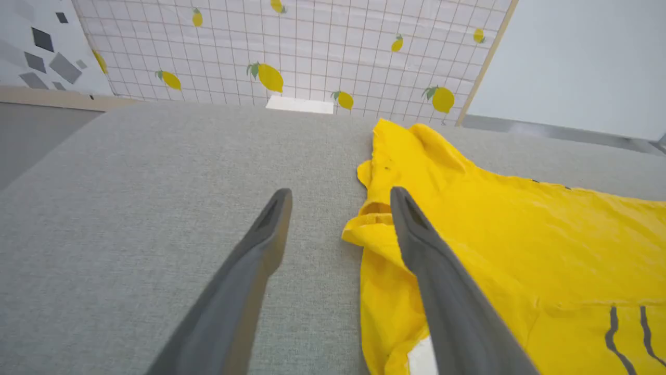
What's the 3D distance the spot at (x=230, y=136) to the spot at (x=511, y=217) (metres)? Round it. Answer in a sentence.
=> The Euclidean distance from the spot at (x=230, y=136) to the spot at (x=511, y=217) measures 0.32 meters.
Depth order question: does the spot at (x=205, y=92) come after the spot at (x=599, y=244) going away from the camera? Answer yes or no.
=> Yes.
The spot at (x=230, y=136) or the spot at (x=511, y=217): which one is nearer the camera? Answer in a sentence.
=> Between the spot at (x=230, y=136) and the spot at (x=511, y=217), the one closer to the camera is the spot at (x=511, y=217).
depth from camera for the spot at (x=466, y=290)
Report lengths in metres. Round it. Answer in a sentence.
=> The distance from the camera to the spot at (x=466, y=290) comes out to 0.06 meters.
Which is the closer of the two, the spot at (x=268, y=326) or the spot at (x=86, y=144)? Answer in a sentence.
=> Comparing the spot at (x=268, y=326) with the spot at (x=86, y=144), the nearer to the camera is the spot at (x=268, y=326).
